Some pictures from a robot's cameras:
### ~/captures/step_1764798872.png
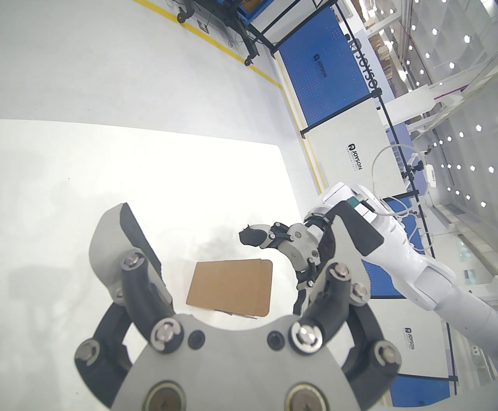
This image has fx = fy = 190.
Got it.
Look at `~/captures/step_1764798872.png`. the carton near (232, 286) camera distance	279 millimetres
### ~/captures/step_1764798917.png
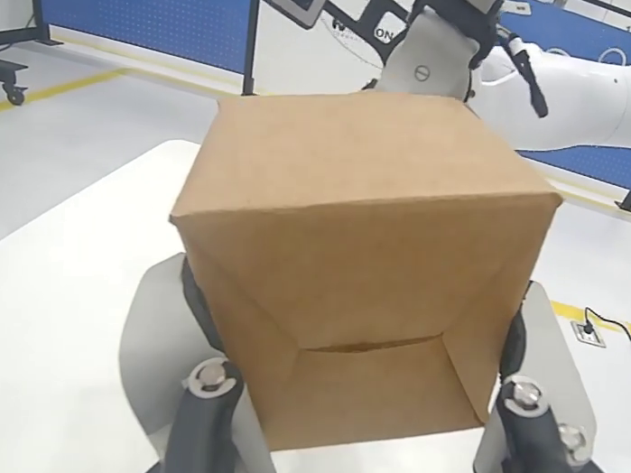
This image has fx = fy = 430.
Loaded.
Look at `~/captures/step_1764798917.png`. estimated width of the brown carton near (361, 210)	77 millimetres
